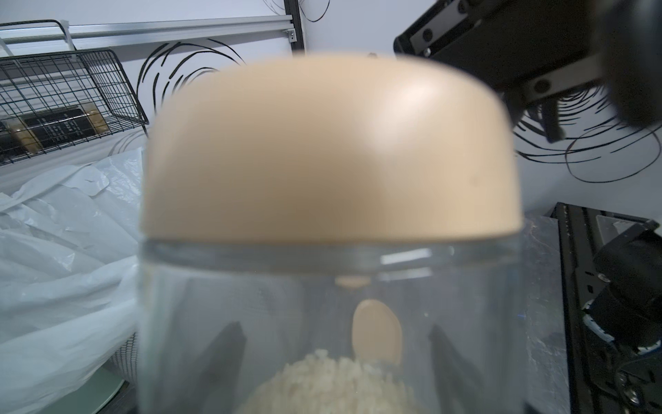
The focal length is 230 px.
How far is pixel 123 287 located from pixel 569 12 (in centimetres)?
22.9

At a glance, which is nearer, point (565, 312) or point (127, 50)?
point (565, 312)

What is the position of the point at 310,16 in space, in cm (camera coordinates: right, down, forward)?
(-5.1, -52.1, 66.3)

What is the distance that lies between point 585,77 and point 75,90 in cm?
59.4

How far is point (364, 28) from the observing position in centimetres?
59.4

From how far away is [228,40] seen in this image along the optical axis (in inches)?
22.21

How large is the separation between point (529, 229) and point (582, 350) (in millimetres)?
245

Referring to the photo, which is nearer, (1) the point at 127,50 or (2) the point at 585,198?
(1) the point at 127,50

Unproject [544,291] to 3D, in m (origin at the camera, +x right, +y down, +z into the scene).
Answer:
(0.362, 0.128, 0.385)

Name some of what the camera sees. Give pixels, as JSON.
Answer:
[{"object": "moldy rice", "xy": [336, 380]}]

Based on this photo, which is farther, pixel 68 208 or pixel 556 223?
pixel 556 223

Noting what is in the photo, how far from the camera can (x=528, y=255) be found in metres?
0.44

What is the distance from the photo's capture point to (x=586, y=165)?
47.6 cm

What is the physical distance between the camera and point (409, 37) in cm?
12.9

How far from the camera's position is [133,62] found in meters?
0.44

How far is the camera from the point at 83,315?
121 millimetres

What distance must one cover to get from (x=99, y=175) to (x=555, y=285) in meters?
0.68

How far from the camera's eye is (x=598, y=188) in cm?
48.2
